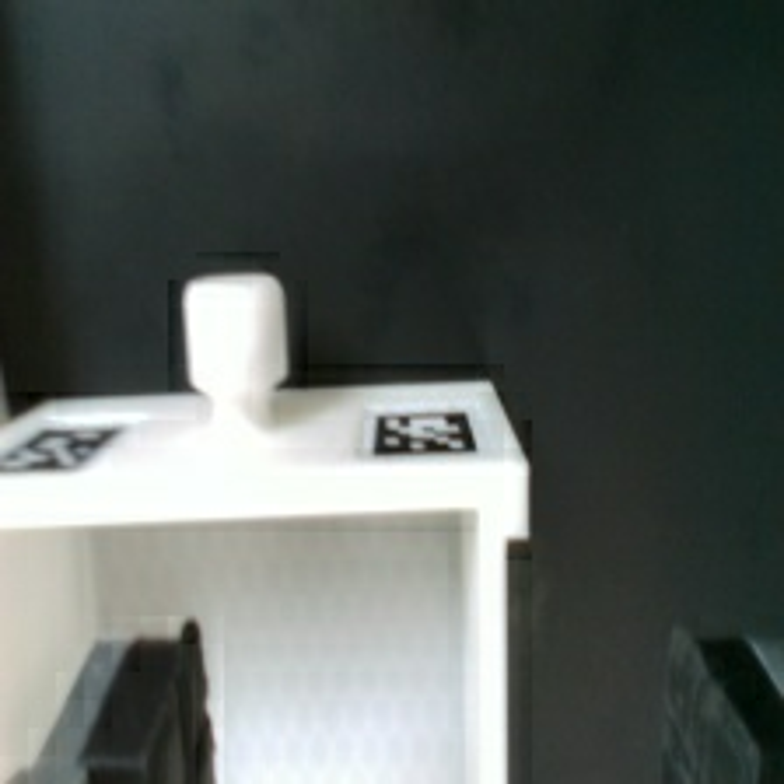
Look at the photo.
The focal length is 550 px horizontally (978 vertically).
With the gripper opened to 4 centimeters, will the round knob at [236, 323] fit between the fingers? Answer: yes
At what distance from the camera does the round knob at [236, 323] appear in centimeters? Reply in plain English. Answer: Looks like 10.9 centimeters.
